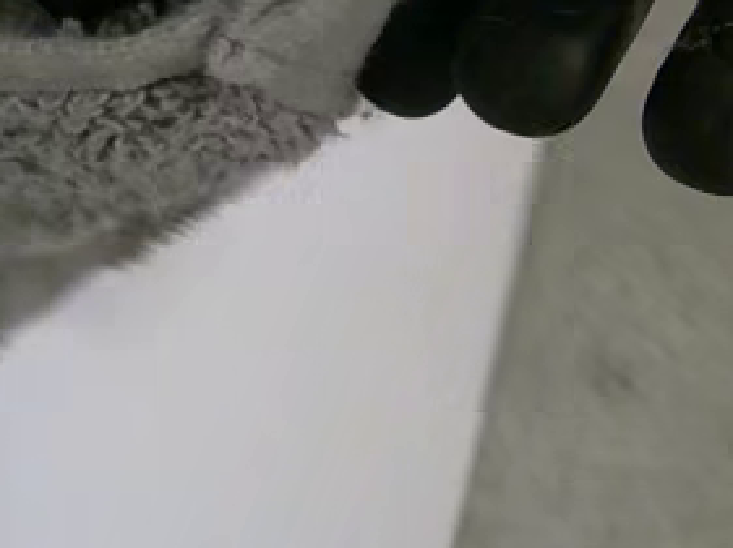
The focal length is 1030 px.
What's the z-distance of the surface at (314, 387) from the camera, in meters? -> 0.448 m.
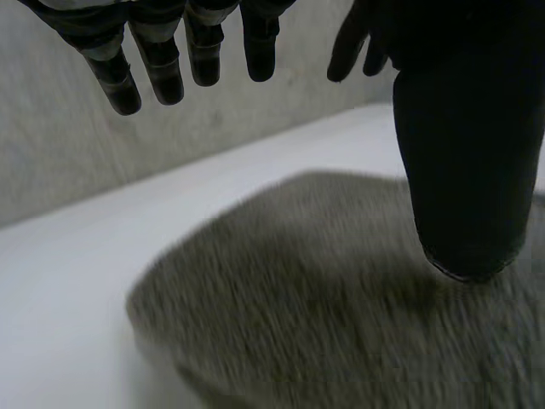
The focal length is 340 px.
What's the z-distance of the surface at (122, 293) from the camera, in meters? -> 0.332 m.
